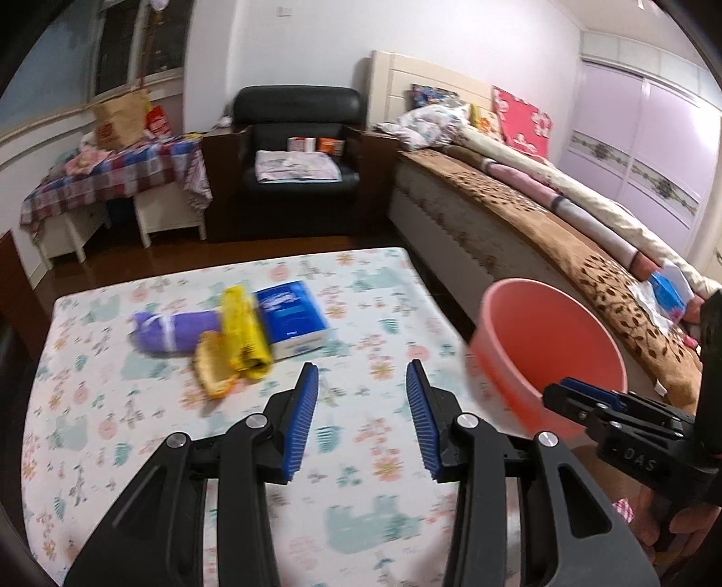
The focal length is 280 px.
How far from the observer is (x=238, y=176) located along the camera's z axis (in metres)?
1.042

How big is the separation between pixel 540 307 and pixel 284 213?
1148 mm

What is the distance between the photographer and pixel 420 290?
33.3 centimetres

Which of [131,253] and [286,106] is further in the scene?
[286,106]

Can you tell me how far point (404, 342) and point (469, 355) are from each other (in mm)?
68

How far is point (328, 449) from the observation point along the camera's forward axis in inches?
7.20

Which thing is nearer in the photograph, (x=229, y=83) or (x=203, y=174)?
(x=203, y=174)

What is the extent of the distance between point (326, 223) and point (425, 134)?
0.685 metres

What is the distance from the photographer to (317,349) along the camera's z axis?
25.6 centimetres

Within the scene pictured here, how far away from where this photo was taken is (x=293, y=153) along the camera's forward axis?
1.252 metres

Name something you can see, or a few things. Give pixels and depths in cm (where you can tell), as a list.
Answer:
- orange peel [215,370]: 20.9 cm
- bed [542,203]: 78.3 cm
- checked cloth [113,176]
- yellow wrapper [246,334]: 22.4 cm
- black armchair [298,108]: 132.4 cm
- flower-print tablecloth [361,289]: 32.9 cm

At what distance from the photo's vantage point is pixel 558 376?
34.6 cm

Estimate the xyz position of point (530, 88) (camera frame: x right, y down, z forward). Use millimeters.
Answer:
(1530, -1904, 1621)

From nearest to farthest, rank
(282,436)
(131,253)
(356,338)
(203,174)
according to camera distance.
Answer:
(282,436) < (356,338) < (203,174) < (131,253)

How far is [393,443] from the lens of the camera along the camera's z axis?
0.193 meters

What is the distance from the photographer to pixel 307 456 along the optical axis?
0.177 metres

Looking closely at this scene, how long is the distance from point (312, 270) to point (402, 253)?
13.1 centimetres

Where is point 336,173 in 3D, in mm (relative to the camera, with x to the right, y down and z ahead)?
(-115, -570, 1180)
